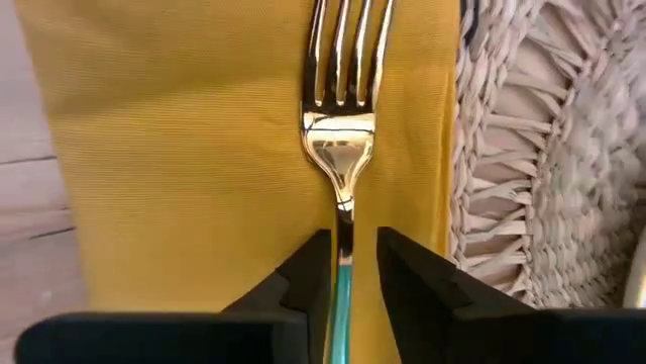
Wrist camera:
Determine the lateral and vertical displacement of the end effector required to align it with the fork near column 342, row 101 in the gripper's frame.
In the gripper's own frame, pointing the fingers straight at the fork near column 342, row 101 calls for a shift of 0.005 m left and 0.045 m up.
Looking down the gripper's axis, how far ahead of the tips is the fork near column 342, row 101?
For the fingertips to be even with the fork near column 342, row 101, the arm must advance 0.008 m.
